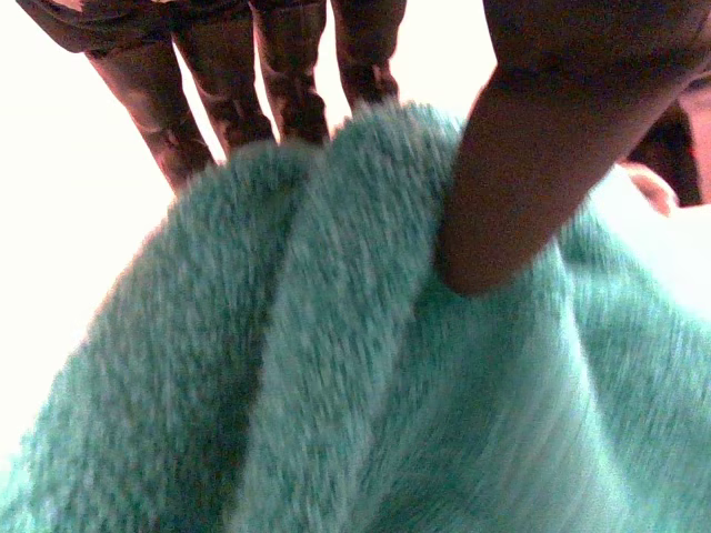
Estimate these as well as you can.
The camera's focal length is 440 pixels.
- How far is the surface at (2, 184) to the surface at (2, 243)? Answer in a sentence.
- The straight-line distance between the surface at (2, 184) and the surface at (2, 243) is 0.077 meters.
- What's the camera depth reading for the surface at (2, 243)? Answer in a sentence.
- The estimated depth of the surface at (2, 243) from the camera is 0.568 meters.
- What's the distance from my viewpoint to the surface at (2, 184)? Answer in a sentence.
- From the lens, the surface at (2, 184) is about 0.558 meters away.
